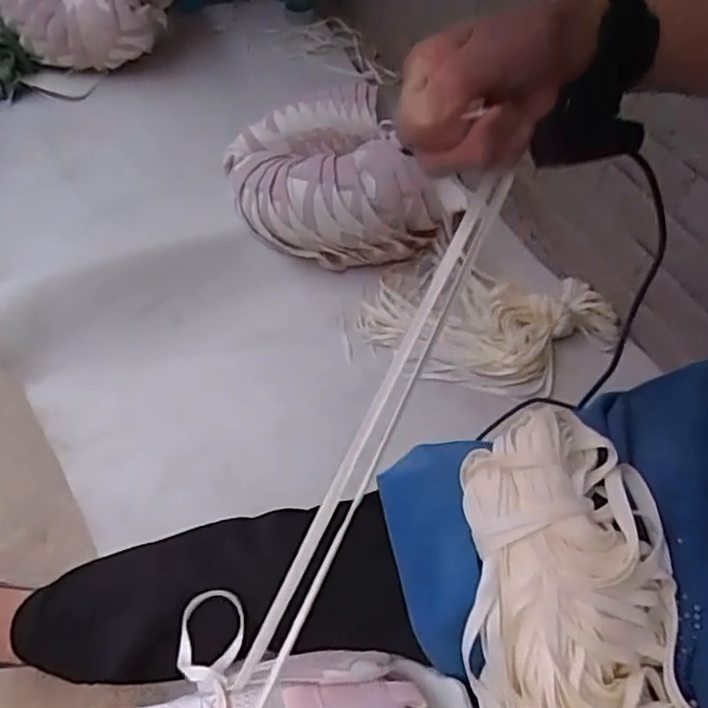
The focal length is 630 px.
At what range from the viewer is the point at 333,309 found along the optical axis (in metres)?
0.97

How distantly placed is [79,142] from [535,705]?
1291 mm

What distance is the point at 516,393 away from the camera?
2.922 feet

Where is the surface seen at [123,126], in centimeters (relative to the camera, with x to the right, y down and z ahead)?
(-50.1, -49.6, 132.3)

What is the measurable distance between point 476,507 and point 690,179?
0.58 m

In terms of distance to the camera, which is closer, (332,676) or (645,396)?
(332,676)

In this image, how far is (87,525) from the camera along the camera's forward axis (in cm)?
79.4

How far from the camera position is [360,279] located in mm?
995

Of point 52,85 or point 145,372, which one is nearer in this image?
point 145,372

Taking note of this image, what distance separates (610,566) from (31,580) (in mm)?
664

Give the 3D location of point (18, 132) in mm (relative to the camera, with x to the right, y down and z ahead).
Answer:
(-660, -438, 1193)

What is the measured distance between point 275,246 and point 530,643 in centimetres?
72.6

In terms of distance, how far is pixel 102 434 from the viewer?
868 mm

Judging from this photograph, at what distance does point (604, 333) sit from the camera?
3.104ft

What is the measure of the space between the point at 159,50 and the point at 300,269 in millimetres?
764

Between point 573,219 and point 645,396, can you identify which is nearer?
point 645,396

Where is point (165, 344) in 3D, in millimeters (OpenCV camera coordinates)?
(-284, -17, 933)

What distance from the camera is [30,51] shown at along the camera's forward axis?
1.30m

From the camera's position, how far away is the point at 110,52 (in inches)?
51.32

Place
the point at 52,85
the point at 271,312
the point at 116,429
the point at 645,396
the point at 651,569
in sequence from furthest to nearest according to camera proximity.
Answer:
the point at 52,85 > the point at 271,312 > the point at 116,429 > the point at 645,396 > the point at 651,569

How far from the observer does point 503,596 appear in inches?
14.91

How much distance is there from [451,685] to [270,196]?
72.1 centimetres

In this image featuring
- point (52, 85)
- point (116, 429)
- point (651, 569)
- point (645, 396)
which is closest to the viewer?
point (651, 569)
